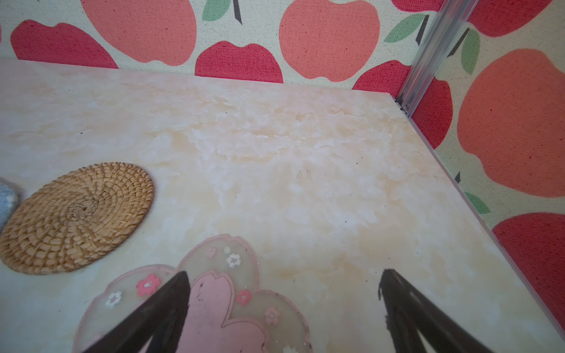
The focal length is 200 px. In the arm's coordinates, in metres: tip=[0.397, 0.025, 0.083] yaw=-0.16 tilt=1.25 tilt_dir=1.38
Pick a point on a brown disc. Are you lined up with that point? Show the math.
Brown disc: pixel (75, 219)
Where the gripper would land if it went straight down: (274, 315)
Error right in the picture ≈ -0.175 m
Error up in the picture ≈ 0.061 m
Picture right, in the arm's axes = (cos(yaw), sin(yaw)) = (cos(-0.16), sin(-0.16)) = (0.987, -0.159)
Picture up, in the arm's axes = (-sin(yaw), cos(yaw)) = (0.159, 0.987)
Move = error right × picture right + error up × picture up = -0.175 × (0.987, -0.159) + 0.061 × (0.159, 0.987) = (-0.163, 0.088) m
New position = tip + move = (0.397, 0.025) + (-0.163, 0.088) = (0.234, 0.113) m
Length of the move = √((-0.163)² + 0.088²) = 0.185 m
Lined up (within 0.02 m)? 0.185 ≥ 0.02, so no
